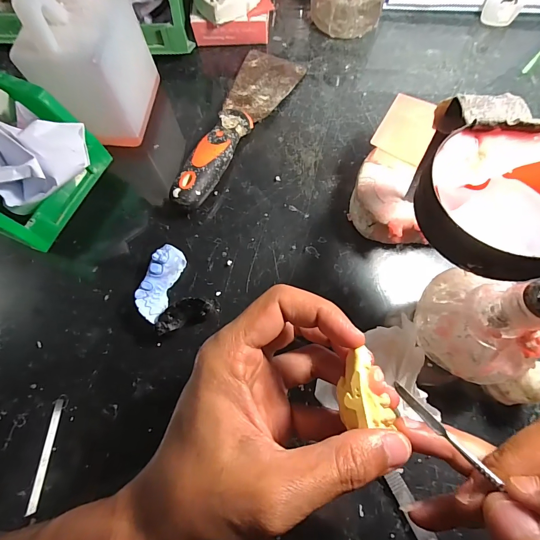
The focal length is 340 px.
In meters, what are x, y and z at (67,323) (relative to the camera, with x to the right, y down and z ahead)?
(-0.165, 0.044, 0.273)

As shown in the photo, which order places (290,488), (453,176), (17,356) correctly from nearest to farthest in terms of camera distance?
(290,488) → (453,176) → (17,356)

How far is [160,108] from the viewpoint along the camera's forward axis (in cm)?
35.0

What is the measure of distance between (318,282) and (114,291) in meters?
0.172

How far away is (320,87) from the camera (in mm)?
347

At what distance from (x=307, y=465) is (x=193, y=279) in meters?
0.184

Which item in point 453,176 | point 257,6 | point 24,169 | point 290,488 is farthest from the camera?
point 257,6

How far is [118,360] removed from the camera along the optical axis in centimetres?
26.2

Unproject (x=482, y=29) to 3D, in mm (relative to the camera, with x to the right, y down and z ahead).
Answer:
(233, -263, 367)

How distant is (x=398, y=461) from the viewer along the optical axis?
0.465ft

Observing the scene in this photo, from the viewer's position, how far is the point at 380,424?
152mm

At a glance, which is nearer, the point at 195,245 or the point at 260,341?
the point at 260,341

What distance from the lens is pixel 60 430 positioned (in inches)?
9.70

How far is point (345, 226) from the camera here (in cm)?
29.3

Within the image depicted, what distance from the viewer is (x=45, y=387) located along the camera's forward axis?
257 mm

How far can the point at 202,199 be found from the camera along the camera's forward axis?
11.37 inches

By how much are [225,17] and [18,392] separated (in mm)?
378

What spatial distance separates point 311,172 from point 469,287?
0.559 ft

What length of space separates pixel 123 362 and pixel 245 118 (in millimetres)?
238

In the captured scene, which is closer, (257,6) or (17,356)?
(17,356)

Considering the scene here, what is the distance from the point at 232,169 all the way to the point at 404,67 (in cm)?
21.5

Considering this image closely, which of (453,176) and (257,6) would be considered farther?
(257,6)

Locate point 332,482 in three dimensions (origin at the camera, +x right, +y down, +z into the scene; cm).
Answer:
(2.4, 8.3, 13.1)
